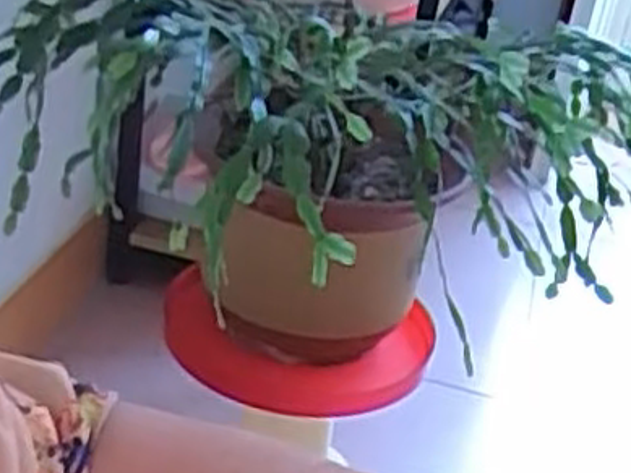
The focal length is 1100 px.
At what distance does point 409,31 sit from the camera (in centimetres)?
113.3

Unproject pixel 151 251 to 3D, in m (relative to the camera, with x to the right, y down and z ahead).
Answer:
(-0.235, 0.023, 1.617)

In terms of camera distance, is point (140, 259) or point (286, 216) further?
point (140, 259)

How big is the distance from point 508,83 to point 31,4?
17.30 inches

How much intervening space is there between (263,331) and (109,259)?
0.615m

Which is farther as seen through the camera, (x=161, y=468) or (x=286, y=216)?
(x=286, y=216)

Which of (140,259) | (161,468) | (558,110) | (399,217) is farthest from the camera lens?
(140,259)

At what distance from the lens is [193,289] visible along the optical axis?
1168mm

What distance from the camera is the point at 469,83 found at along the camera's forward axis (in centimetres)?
99.0

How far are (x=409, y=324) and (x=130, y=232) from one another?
552 mm

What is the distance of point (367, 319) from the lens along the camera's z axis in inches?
43.71

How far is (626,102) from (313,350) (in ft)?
1.354

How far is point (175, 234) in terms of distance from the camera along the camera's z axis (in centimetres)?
159.6

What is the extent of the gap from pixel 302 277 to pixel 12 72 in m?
0.318

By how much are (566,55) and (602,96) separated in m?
0.060

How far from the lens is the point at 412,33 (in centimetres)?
112.1

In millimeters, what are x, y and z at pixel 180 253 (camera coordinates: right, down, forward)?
(-190, 25, 1589)

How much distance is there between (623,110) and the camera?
1118 millimetres

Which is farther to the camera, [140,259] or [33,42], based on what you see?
[140,259]

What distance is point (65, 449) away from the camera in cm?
31.9

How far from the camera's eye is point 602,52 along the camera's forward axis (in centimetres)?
108.7

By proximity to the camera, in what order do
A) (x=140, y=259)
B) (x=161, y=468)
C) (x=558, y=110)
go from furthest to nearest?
1. (x=140, y=259)
2. (x=558, y=110)
3. (x=161, y=468)

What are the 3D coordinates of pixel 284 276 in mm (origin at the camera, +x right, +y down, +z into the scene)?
(-29, 39, 1069)
